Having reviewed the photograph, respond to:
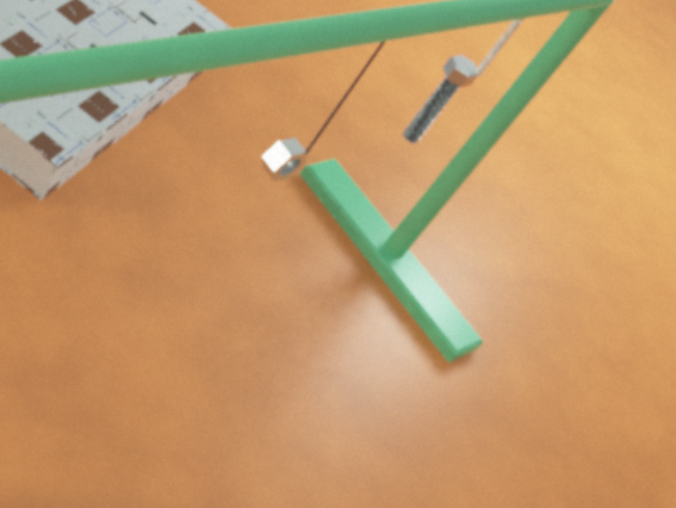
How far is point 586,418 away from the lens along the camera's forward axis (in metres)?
0.857

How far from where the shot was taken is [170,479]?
658 mm

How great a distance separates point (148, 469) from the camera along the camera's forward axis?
2.149 feet

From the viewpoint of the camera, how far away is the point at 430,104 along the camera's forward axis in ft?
2.319

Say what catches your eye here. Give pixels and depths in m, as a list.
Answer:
- nut (284, 158): 0.628 m
- bolt (454, 80): 0.690 m

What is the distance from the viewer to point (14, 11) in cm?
78.7
